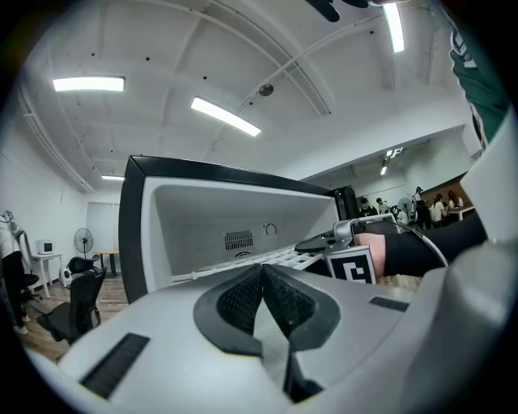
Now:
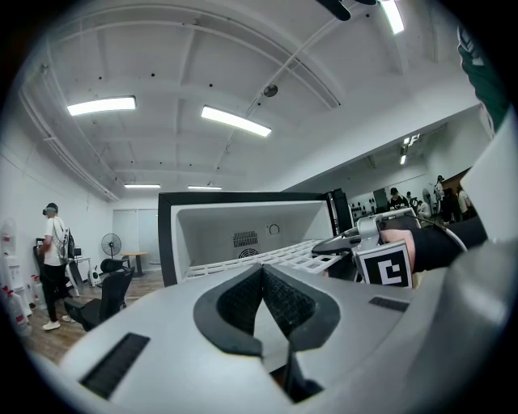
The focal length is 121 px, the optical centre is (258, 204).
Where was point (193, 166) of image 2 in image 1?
hidden
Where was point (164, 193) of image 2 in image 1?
[137, 157]
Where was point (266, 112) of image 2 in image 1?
[257, 112]
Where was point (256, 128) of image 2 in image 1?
[246, 126]
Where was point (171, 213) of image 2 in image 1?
[145, 188]
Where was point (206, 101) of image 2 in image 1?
[198, 92]
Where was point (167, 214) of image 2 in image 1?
[137, 189]
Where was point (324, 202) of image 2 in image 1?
[333, 199]
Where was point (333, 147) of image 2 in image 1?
[320, 153]
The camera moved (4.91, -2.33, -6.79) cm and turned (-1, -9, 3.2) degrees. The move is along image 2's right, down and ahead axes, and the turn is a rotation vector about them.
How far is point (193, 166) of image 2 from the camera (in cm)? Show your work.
In image 1: hidden, so can't triangulate
Depth ≈ 412.5 cm
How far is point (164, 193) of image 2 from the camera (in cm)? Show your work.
In image 1: (137, 157)
Lens distortion: too large to triangulate
Depth ≈ 16.7 cm
